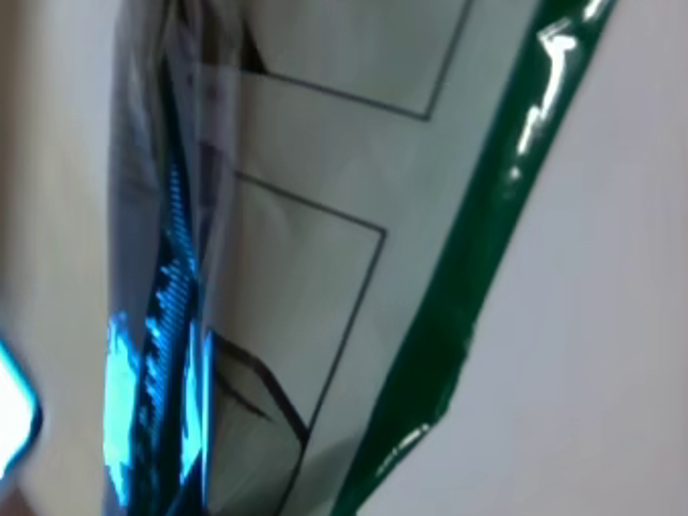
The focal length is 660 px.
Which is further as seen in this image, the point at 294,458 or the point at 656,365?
the point at 656,365

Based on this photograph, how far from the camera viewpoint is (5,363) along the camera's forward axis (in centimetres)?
24.5

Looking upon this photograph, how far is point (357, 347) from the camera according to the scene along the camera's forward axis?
6.4 cm

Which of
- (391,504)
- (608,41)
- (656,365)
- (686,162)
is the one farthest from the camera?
(391,504)

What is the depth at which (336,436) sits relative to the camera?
64mm

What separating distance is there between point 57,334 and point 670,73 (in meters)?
0.28

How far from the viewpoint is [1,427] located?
0.24 meters

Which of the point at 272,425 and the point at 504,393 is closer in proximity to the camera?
the point at 272,425

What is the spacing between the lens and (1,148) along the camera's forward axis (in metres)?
0.27

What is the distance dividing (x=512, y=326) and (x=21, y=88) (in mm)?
227

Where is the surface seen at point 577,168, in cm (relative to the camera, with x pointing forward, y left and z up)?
(25.1, -8.3, 3.2)

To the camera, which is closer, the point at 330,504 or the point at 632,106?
the point at 330,504

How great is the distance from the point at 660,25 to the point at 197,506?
22.5cm

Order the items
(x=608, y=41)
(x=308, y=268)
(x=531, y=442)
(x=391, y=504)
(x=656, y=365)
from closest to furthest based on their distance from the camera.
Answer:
(x=308, y=268)
(x=608, y=41)
(x=656, y=365)
(x=531, y=442)
(x=391, y=504)

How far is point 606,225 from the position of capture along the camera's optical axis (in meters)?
0.26

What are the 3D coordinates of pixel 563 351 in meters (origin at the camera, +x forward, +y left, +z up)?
(0.291, -0.091, -0.039)

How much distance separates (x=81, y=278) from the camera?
29.5cm

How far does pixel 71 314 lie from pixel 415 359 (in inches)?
11.00

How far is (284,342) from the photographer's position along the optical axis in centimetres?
6.3

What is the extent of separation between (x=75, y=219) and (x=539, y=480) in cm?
24.8

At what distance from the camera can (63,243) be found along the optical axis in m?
0.29

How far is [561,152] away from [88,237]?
198mm

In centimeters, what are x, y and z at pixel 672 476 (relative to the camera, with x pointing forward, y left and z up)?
(32.8, -15.0, -10.1)
